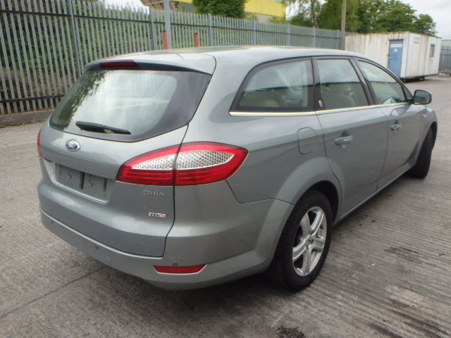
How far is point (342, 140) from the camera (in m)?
2.34
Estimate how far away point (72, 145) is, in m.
1.94
